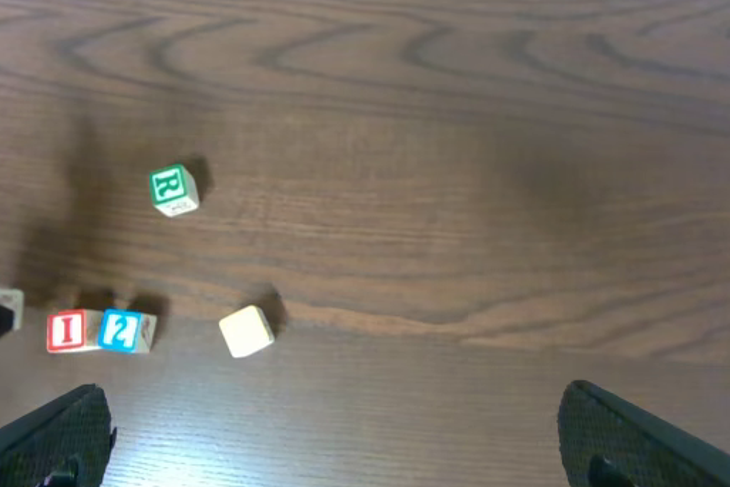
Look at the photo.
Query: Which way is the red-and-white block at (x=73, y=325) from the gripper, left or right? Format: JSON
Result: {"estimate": "left"}
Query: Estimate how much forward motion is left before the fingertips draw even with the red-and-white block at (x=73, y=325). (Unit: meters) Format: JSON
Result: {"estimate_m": 0.224}
